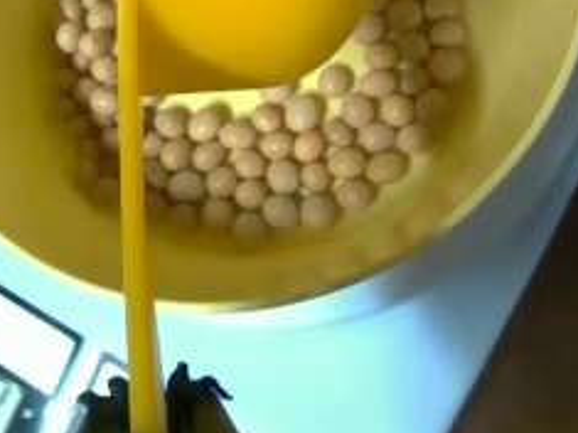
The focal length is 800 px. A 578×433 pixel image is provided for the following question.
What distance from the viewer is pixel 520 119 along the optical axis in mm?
130

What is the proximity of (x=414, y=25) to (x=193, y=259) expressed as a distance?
6.6 centimetres

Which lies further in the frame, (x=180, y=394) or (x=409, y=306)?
(x=409, y=306)

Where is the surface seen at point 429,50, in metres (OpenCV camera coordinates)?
(0.027, -0.033, 0.166)

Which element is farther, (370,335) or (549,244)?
(549,244)

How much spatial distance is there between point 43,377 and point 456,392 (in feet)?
0.309

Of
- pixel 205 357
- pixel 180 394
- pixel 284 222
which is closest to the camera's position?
pixel 180 394

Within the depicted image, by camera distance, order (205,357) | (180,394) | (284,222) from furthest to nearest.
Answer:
(205,357) > (284,222) > (180,394)

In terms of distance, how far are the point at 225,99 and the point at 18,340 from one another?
8.1 cm

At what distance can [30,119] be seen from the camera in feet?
0.518

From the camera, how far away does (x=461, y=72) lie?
16.4cm

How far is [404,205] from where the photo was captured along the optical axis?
154 mm

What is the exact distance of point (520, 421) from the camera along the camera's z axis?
0.197m

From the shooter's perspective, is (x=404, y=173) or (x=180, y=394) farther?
(x=404, y=173)

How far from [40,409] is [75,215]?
0.066 metres

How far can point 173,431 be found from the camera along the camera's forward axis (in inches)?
3.19

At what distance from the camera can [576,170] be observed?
0.600ft

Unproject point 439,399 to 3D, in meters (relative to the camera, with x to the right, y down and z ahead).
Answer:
(0.030, 0.038, 0.178)

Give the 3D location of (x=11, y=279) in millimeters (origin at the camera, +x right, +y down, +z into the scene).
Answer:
(-69, 16, 192)

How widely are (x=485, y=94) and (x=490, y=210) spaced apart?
24 mm

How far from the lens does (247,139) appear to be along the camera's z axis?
163mm

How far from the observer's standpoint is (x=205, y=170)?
0.539 ft

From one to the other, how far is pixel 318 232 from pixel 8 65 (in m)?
0.072
